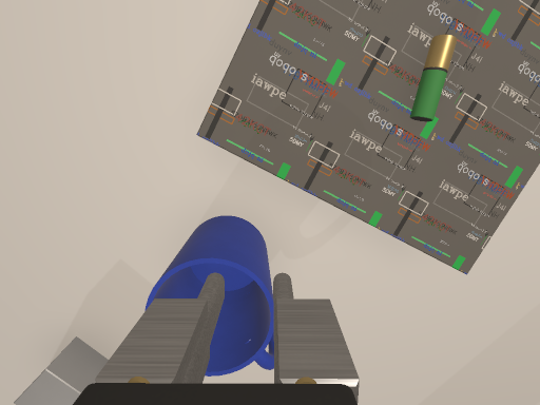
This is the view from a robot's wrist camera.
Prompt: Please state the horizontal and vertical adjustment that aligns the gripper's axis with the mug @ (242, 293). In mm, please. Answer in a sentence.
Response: Jog 17mm left and 74mm down.

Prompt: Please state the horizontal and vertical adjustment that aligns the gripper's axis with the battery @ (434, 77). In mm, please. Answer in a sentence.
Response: Jog 111mm right and 103mm up.

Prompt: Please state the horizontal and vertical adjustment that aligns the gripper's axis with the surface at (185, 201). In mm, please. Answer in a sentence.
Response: Jog 69mm left and 10mm up.

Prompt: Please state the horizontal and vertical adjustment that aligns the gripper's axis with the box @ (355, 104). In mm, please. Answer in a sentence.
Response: Jog 66mm right and 88mm up.

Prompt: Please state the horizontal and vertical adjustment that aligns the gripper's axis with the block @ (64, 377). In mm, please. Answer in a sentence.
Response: Jog 166mm left and 133mm down.

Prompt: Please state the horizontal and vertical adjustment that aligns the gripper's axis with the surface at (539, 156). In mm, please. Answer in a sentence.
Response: Jog 202mm right and 54mm up.

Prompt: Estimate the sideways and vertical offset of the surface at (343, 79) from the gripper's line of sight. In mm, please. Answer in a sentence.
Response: Adjust 57mm right and 104mm up.

